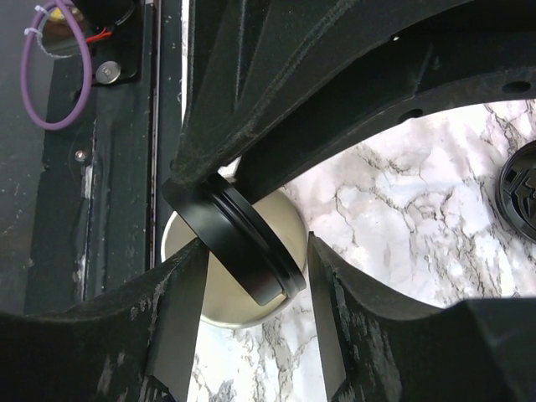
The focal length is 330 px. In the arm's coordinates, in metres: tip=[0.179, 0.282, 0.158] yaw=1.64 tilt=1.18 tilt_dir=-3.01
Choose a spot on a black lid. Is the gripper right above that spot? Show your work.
Black lid: at (516, 188)
Going straight down, the gripper lands at: (256, 246)
Offset right in the image ≈ 0.191 m
Offset up in the image ≈ 0.063 m
Image right, in the arm's axes = (cos(yaw), sin(yaw)) = (cos(1.64), sin(1.64)) = (-0.069, 0.998)
Image up, in the arm's axes = (-sin(yaw), cos(yaw)) = (-0.998, -0.069)
Move = offset right * image right + offset up * image up = 0.191 * (-0.069, 0.998) + 0.063 * (-0.998, -0.069) = (-0.076, 0.186) m
Target = tip + move = (0.179, 0.282) + (-0.076, 0.186) = (0.103, 0.468) m
Length of the move = sqrt((-0.076)^2 + 0.186^2) = 0.201 m
Lined up (within 0.02 m)? 0.201 >= 0.02, so no
